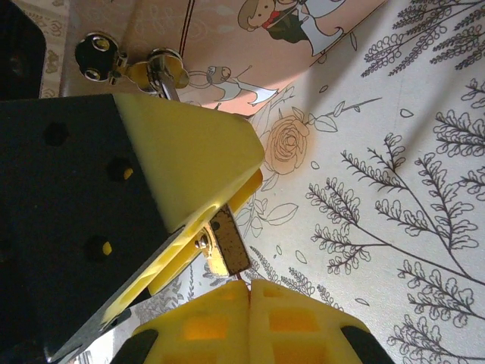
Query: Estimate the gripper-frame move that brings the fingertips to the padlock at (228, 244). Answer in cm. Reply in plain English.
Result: The move is 0.6 centimeters to the left, 2.0 centimeters up and 0.0 centimeters back.
